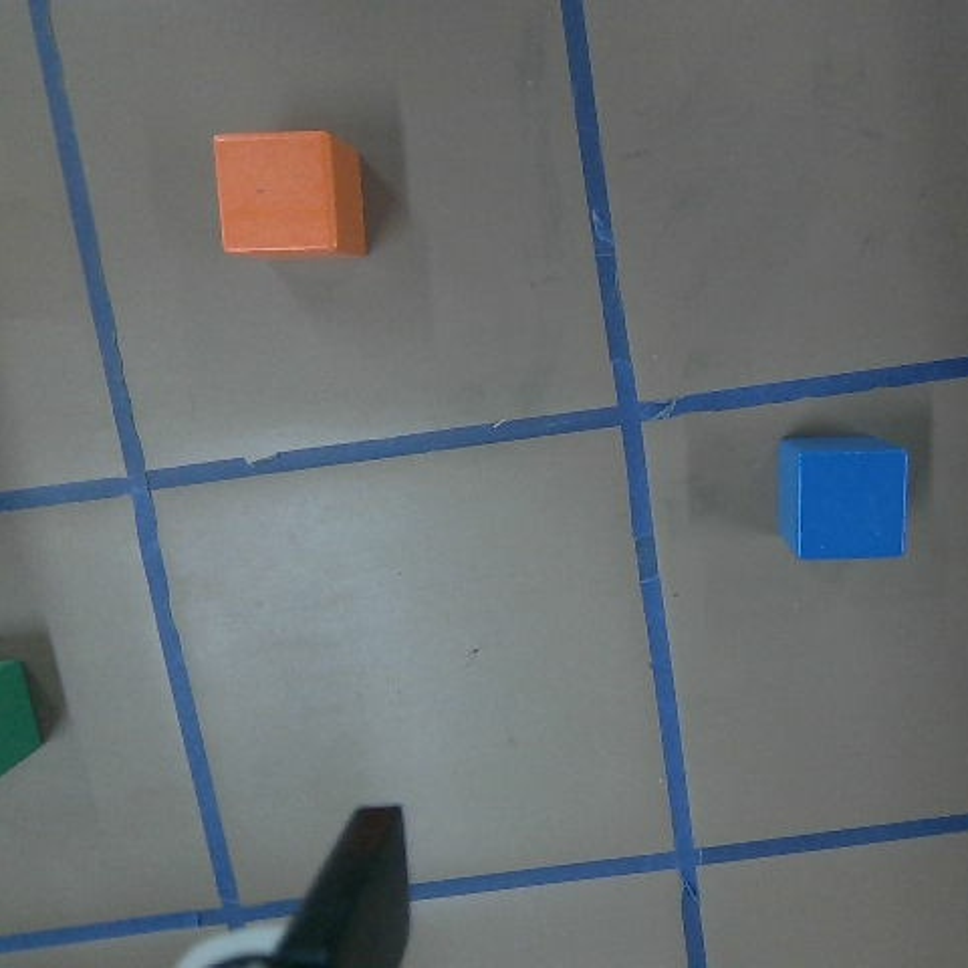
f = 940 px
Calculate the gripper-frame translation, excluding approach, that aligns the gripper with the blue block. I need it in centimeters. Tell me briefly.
Approximately 8.7 centimeters right and 3.0 centimeters up.
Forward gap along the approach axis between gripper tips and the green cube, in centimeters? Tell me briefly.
Around 28.8 centimeters to go.
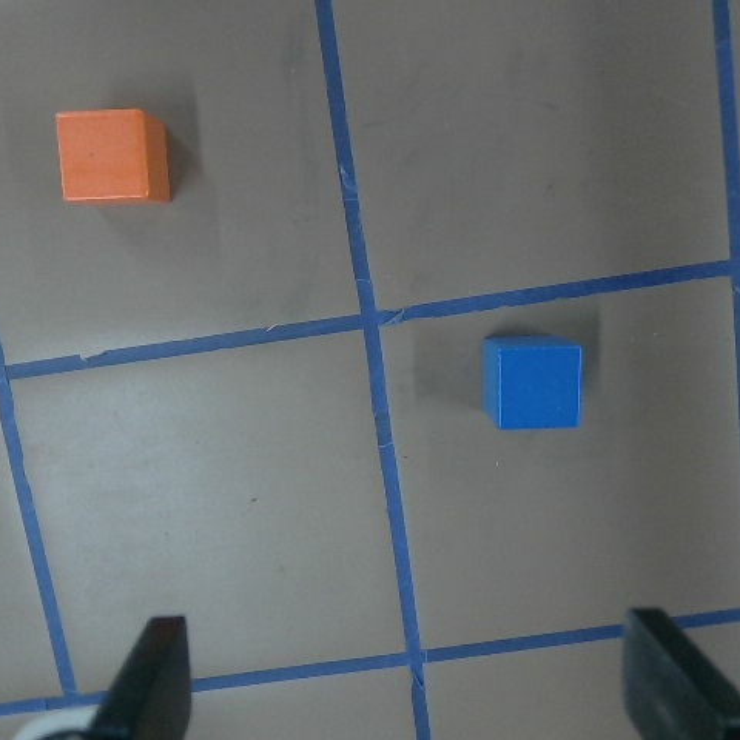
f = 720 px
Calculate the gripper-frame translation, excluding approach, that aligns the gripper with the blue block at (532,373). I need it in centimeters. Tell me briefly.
Approximately 9.4 centimeters right and 2.7 centimeters up.
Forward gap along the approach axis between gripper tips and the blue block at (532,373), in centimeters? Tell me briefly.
Around 26.3 centimeters to go.
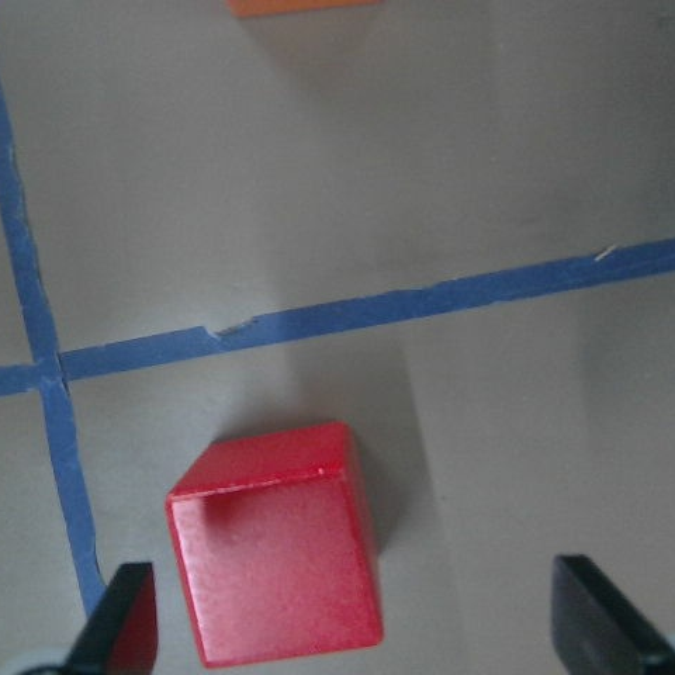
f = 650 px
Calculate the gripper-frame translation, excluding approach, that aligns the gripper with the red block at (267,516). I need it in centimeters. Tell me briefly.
Approximately 2.0 centimeters left and 1.1 centimeters up.
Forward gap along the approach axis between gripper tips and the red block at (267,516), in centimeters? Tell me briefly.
Around 0.9 centimeters to go.
